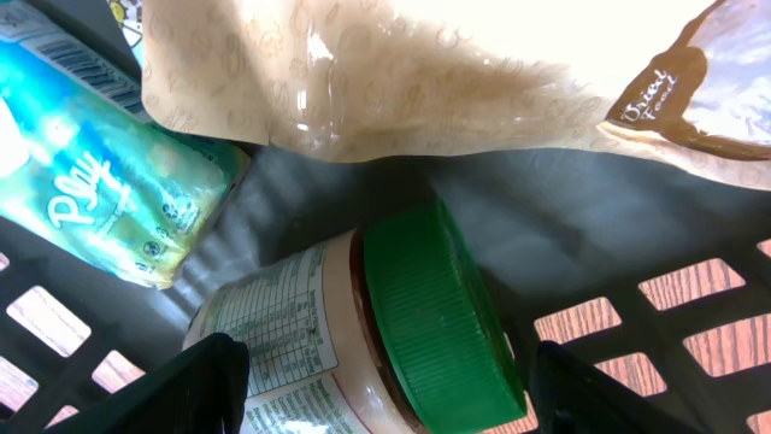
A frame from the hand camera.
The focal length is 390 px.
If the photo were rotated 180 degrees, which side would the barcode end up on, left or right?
right
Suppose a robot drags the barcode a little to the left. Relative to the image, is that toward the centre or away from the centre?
away from the centre
